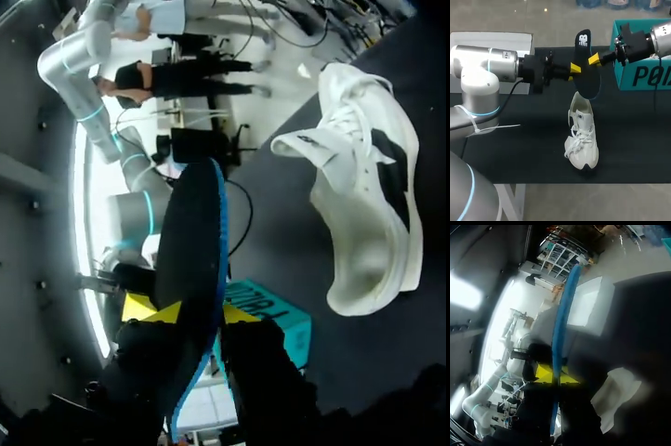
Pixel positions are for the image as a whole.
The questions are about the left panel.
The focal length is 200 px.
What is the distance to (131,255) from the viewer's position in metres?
0.31

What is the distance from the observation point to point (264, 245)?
55.8cm

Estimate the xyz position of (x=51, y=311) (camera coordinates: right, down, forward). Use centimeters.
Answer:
(-267.6, 141.8, 197.2)

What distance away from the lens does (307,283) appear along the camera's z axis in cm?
36.4

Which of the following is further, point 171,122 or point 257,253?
point 171,122

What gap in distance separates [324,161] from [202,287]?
11.1 centimetres

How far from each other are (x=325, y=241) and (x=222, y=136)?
205.3 centimetres

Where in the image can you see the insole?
[194, 241]

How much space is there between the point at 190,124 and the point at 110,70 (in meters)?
2.54

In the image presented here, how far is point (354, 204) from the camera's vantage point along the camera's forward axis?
14.3 centimetres

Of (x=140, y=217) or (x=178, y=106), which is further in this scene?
(x=178, y=106)

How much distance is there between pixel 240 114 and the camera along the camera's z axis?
2.34m

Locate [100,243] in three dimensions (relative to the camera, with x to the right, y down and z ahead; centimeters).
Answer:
(-203.3, 32.9, 281.8)

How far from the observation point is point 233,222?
2.681 feet

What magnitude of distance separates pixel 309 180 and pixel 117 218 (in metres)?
0.37

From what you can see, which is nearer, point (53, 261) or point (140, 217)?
point (140, 217)

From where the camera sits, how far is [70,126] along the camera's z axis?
2.33 meters

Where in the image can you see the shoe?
[369,186]

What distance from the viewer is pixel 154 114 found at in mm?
3062
